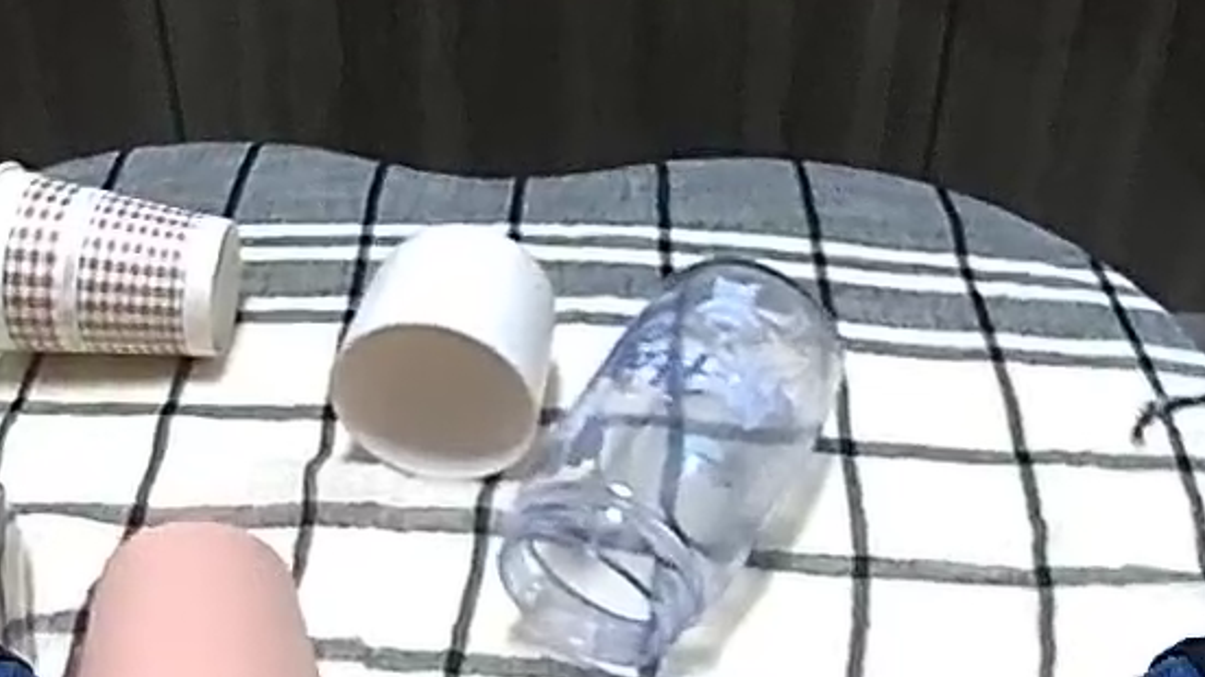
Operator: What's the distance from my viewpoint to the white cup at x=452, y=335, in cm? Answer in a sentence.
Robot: The white cup at x=452, y=335 appears at a camera distance of 41.0 cm.
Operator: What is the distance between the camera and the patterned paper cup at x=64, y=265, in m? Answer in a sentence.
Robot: Looking through the camera, the patterned paper cup at x=64, y=265 is about 0.455 m away.
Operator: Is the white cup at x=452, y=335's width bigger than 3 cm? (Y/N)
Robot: Y.
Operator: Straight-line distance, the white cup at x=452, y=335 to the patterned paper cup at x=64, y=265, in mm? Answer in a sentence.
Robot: Between the white cup at x=452, y=335 and the patterned paper cup at x=64, y=265, the distance is 154 mm.
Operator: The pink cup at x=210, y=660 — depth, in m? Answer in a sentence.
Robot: In camera coordinates, the pink cup at x=210, y=660 has a depth of 0.314 m.
